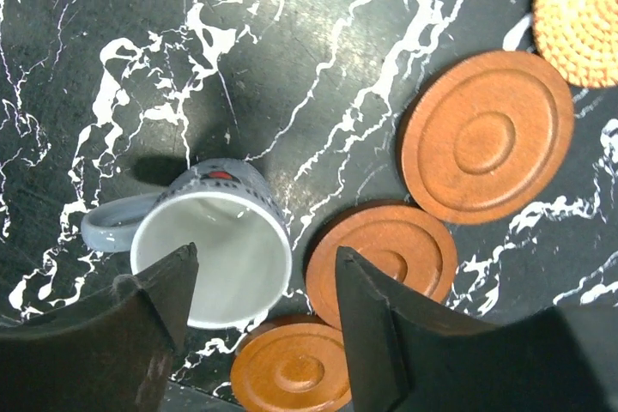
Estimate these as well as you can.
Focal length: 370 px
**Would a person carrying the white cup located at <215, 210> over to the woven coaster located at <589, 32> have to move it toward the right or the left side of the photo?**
Right

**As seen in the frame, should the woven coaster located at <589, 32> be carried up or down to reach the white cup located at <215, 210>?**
Down

